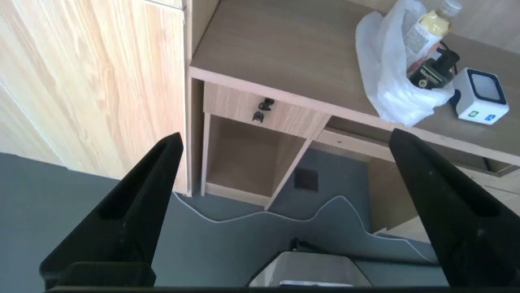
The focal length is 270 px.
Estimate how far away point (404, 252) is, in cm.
118.0
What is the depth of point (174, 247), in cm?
100.3
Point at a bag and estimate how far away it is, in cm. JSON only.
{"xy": [405, 102], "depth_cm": 52.3}
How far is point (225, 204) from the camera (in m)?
1.130
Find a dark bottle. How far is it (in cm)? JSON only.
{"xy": [432, 76], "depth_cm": 55.5}
